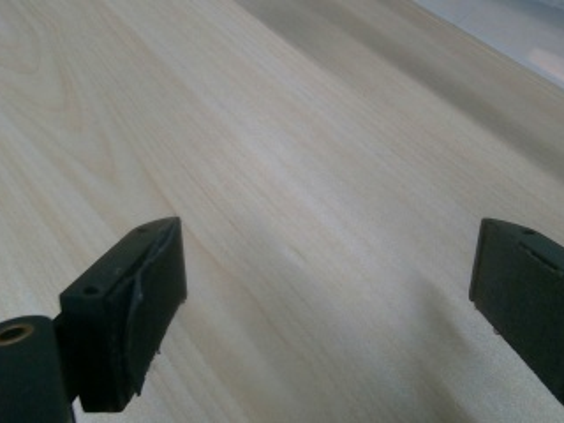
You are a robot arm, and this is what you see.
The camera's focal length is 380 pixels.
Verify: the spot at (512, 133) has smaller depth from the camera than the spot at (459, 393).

no

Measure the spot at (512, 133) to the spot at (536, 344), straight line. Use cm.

9.4

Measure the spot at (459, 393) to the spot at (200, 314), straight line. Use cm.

8.0

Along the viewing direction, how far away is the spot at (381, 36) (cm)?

16.7

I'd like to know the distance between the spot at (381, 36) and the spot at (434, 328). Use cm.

12.5

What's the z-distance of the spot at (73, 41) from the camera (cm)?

18.4

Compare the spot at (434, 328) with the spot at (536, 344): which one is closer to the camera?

spot at (536, 344)

